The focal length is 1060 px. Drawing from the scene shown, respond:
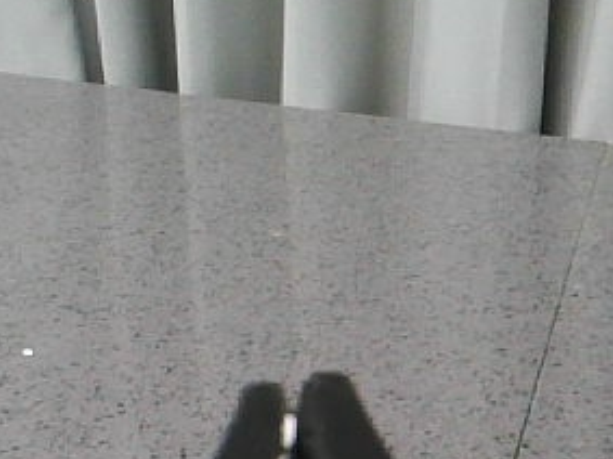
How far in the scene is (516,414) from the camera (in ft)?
1.425

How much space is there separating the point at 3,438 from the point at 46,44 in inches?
19.00

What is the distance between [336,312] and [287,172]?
0.172 metres

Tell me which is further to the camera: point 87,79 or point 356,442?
point 87,79

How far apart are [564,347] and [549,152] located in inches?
9.17

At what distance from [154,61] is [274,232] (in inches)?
12.24

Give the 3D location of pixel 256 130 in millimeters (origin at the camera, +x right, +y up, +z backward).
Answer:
(-34, 67, -719)

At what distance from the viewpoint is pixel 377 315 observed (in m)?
0.504

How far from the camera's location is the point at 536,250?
22.11 inches

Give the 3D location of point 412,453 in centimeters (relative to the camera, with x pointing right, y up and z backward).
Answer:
(4.0, -8.5, -41.2)

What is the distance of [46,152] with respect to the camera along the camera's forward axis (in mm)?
690

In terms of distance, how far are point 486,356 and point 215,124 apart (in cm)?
32.3

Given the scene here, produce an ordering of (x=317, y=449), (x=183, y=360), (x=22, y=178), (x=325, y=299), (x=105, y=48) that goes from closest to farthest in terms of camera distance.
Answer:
1. (x=317, y=449)
2. (x=183, y=360)
3. (x=325, y=299)
4. (x=22, y=178)
5. (x=105, y=48)

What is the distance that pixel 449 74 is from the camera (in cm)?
73.7

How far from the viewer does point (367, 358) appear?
47.0 cm

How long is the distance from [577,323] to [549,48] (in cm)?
28.3

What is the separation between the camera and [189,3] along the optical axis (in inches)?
31.17

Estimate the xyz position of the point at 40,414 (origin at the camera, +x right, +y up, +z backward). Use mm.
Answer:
(-108, -74, -436)

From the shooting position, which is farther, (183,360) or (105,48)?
(105,48)

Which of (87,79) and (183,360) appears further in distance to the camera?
(87,79)

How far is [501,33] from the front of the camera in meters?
0.707

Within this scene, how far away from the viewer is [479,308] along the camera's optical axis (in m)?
0.510

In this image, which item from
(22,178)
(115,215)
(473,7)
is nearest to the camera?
(115,215)
